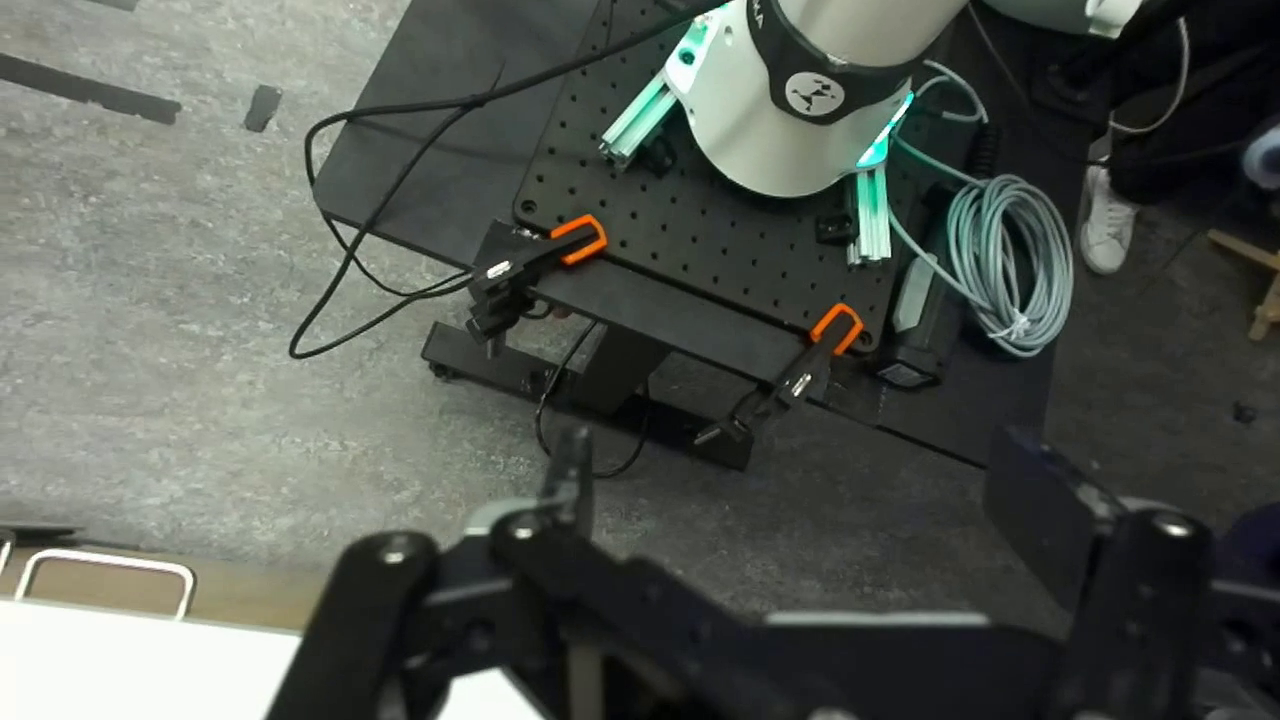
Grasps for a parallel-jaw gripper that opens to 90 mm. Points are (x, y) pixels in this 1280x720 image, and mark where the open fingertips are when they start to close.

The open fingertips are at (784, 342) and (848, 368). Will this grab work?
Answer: Yes

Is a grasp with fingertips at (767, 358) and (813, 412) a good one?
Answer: Yes

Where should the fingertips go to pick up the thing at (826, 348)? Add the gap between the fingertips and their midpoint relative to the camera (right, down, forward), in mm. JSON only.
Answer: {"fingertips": [[773, 349], [850, 372]], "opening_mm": 63, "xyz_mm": [131, 0, 564]}

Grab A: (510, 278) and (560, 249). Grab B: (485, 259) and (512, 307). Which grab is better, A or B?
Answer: B

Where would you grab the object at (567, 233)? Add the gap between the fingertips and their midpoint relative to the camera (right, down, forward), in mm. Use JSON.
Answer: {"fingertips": [[526, 240], [550, 282]], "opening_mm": 36, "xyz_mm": [-75, -73, 536]}

